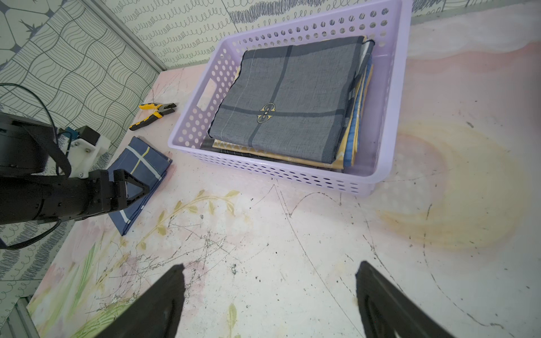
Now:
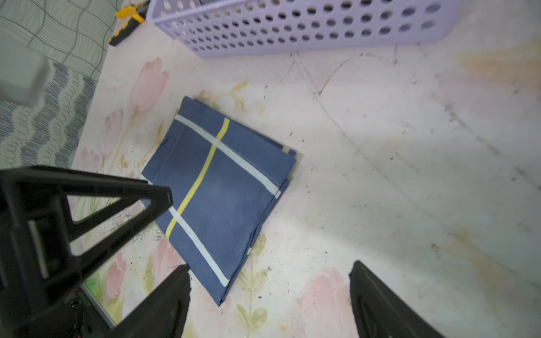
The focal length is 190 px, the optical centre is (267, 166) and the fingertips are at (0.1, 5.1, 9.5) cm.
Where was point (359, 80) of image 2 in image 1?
[317, 212]
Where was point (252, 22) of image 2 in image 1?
[243, 163]
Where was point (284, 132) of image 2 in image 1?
[262, 242]
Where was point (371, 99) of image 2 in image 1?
[324, 229]
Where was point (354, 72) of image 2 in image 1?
[314, 204]
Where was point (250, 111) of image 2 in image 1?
[238, 218]
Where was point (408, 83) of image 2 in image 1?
[348, 222]
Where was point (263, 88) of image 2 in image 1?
[250, 200]
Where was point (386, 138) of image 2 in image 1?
[333, 263]
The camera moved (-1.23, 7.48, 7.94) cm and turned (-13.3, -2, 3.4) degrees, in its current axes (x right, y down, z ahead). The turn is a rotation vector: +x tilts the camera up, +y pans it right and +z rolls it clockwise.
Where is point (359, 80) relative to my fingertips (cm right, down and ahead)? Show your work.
Same point in image 1: (317, 212)
Lens distortion: small, but non-square pixels can throw off triangulation
Depth by eye: about 19.4 cm
Right of the camera: about 9.4 cm
Down from the camera: about -8.2 cm
Offset = (right, down, depth) - fingertips = (9.4, -8.2, 19.4) - (0.1, 5.1, 9.5) = (9.3, -13.3, 9.9) cm
Would closing now pinch that exact spot? no
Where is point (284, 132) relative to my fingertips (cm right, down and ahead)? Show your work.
Same point in image 1: (262, 242)
Lens distortion: small, but non-square pixels can throw off triangulation
Depth by eye: about 22.3 cm
Right of the camera: about 2.0 cm
Down from the camera: about -3.7 cm
Offset = (right, down, depth) - fingertips = (2.0, -3.7, 22.3) - (0.1, 5.1, 9.5) = (1.9, -8.8, 12.8) cm
Would closing now pinch that exact spot? no
